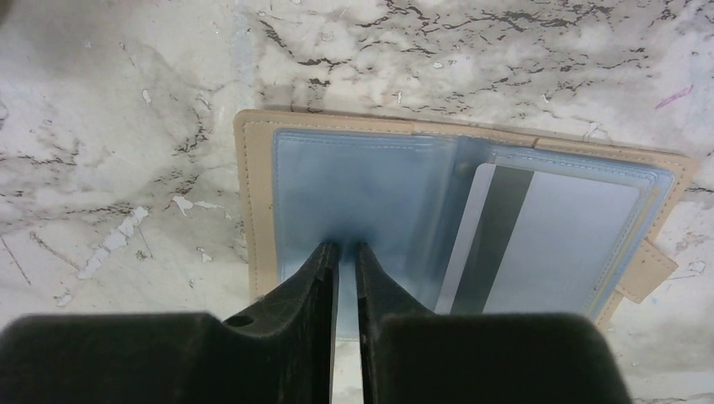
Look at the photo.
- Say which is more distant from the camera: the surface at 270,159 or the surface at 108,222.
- The surface at 108,222.
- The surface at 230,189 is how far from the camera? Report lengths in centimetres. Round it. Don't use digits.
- Fifteen centimetres.
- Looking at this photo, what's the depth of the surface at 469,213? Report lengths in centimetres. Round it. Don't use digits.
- Fourteen centimetres.
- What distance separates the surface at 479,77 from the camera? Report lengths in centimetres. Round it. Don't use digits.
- Twelve centimetres.
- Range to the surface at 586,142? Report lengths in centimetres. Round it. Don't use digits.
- Thirteen centimetres.
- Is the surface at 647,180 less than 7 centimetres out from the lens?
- Nope.
